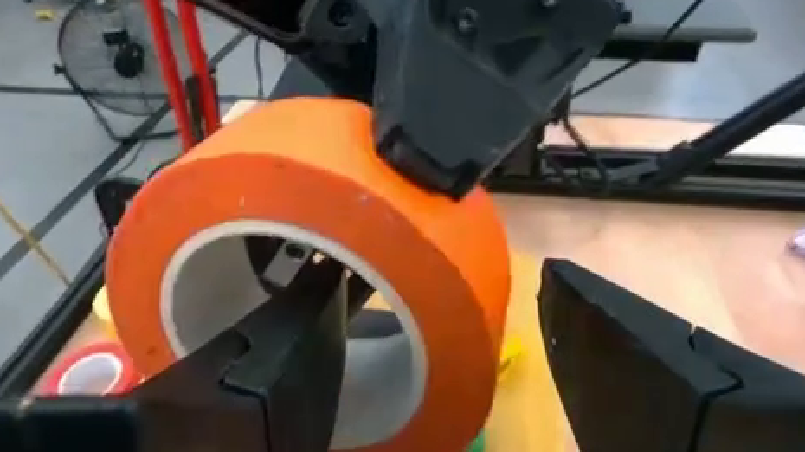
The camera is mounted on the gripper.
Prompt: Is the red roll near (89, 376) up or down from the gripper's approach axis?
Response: Down

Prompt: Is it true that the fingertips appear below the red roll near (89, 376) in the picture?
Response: No

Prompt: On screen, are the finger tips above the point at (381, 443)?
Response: Yes

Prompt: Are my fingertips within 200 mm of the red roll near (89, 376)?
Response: No

